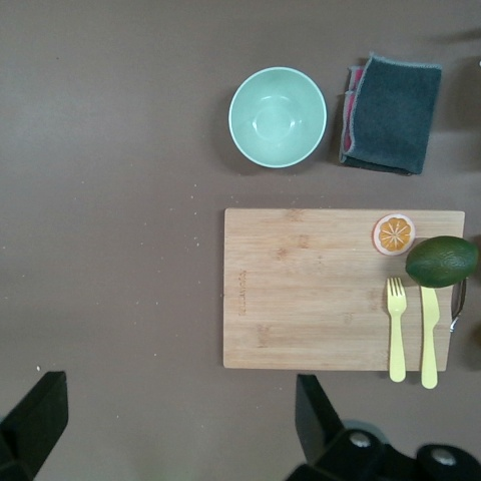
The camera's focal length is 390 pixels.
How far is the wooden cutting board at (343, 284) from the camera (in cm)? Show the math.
True size ~ 23.7 cm
Edge pixels: (342, 370), (344, 210)
Size in pixels = sqrt((344 - 342)**2 + (370 - 210)**2) = 160 px
Distance = focal length * true size / size in pixels = 390 * 23.7 / 160 = 57.8 cm
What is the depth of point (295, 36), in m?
0.51
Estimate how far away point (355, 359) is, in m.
0.57
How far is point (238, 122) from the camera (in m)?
0.50
